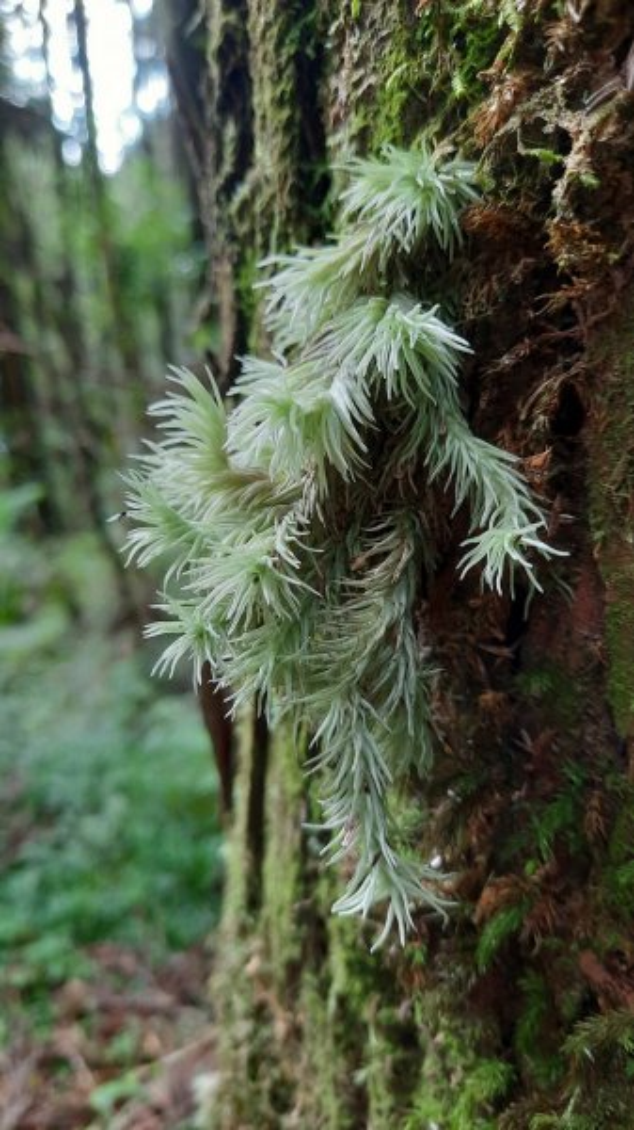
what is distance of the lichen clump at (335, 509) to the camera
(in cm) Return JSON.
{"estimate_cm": 17.9}
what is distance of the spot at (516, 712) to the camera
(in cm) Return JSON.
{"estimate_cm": 18.7}
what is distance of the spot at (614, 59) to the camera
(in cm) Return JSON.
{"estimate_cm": 16.0}
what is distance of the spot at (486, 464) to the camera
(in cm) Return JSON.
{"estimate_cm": 16.8}
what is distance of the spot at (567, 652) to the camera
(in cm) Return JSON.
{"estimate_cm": 18.1}
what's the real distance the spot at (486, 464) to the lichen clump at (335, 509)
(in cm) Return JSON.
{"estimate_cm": 2.6}
